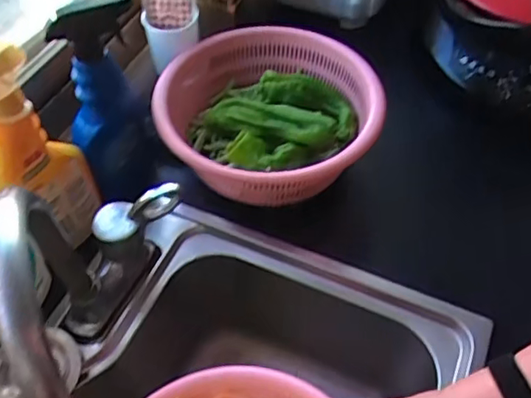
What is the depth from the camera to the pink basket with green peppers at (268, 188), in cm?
66.8
